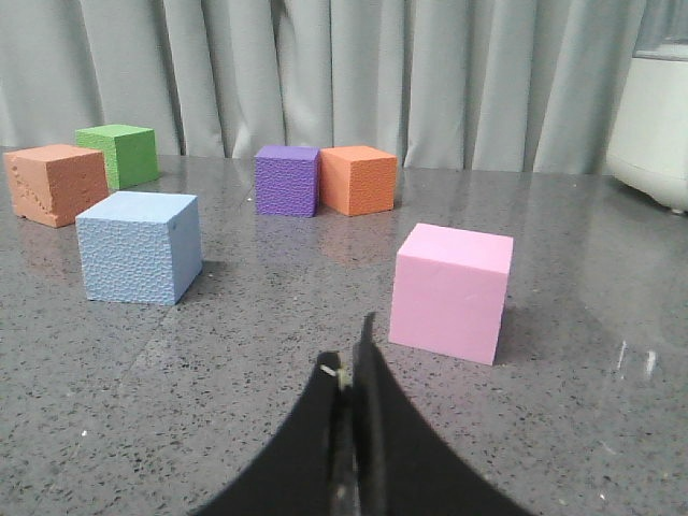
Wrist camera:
does the point at (202, 251) sit closer to the lens than the pink cube at (452, 290) does
(Y/N) N.
does the point at (583, 59) sit closer to the lens than the point at (138, 344) does
(Y/N) N.
does the point at (30, 345) sit closer to the lens than the point at (214, 132) does
(Y/N) Y.
does the point at (22, 29) sit closer to the lens than the point at (215, 319) does
(Y/N) N.
